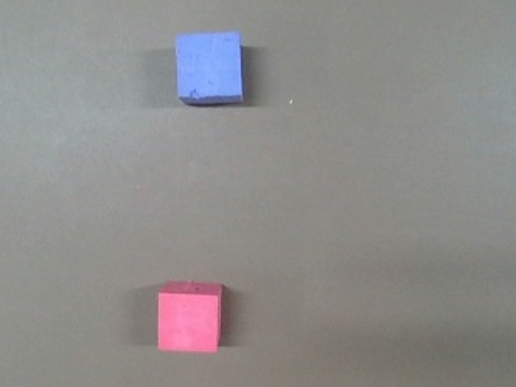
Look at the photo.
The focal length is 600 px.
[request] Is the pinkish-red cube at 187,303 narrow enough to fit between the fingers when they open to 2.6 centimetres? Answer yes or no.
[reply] no
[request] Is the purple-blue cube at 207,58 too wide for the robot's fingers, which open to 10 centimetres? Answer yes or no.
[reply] no
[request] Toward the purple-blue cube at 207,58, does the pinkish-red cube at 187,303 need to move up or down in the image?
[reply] up
